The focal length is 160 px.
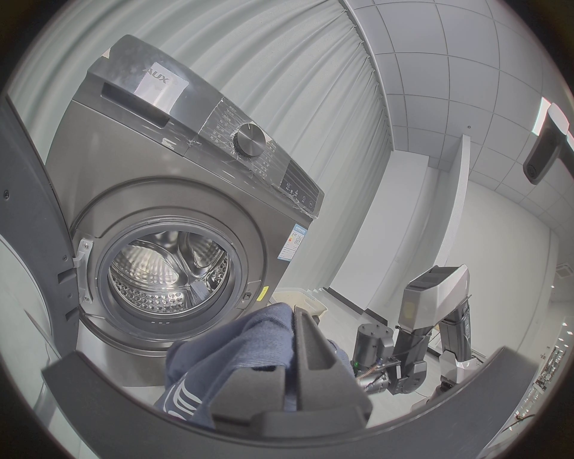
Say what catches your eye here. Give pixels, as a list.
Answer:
- cloth (239, 352)

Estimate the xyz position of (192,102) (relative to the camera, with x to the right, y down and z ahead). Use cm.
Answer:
(-14.0, -18.8, 16.6)

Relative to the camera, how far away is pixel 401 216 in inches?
85.51

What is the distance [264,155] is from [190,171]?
14.2 cm

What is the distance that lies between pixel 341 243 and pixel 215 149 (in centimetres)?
211.5

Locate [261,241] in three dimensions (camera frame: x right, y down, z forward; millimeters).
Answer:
(-61, 30, 374)

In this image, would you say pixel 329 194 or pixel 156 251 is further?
pixel 329 194

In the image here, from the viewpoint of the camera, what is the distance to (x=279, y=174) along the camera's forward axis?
1.066 ft

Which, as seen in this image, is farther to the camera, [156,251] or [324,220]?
[324,220]

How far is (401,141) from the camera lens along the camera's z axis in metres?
2.180

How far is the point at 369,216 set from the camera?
2.434m

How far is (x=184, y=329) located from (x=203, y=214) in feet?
1.038

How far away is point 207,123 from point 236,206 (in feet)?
0.521

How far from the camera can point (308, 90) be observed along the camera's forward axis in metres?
0.870

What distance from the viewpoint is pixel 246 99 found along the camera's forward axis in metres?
0.621

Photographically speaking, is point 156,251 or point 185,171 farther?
point 156,251

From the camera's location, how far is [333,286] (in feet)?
8.046

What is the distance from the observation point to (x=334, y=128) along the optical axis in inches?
46.89
